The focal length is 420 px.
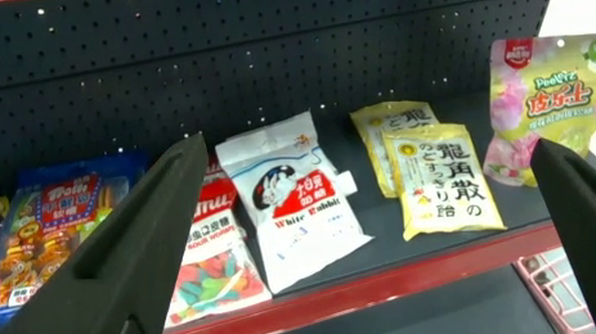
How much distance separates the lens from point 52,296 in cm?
7.6

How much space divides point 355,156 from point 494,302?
1.608ft

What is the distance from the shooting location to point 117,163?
0.640 metres

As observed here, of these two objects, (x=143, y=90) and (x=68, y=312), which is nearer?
(x=68, y=312)

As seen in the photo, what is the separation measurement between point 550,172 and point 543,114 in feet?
1.546

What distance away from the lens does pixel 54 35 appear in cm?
53.6

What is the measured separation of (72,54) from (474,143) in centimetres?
57.1

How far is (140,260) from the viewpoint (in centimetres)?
8.7

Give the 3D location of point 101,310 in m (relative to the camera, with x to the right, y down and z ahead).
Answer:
(-0.033, 0.024, 0.074)

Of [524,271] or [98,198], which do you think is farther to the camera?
[524,271]

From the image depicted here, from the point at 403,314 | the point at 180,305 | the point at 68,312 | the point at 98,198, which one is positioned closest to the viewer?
the point at 68,312

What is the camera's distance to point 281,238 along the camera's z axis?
0.520 m

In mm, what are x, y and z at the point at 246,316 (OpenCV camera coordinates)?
(-59, 172, 488)

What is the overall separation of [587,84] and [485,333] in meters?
0.548

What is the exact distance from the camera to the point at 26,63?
1.804 ft

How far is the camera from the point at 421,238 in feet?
1.733

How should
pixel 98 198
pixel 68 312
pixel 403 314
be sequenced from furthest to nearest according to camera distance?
pixel 403 314 > pixel 98 198 > pixel 68 312

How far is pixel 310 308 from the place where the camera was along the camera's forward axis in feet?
1.669

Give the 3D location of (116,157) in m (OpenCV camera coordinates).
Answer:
(-0.267, -0.014, 0.649)

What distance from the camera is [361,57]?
2.099 feet

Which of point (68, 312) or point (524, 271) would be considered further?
point (524, 271)

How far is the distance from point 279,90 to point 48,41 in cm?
29.7

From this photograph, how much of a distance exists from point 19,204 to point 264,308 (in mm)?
372
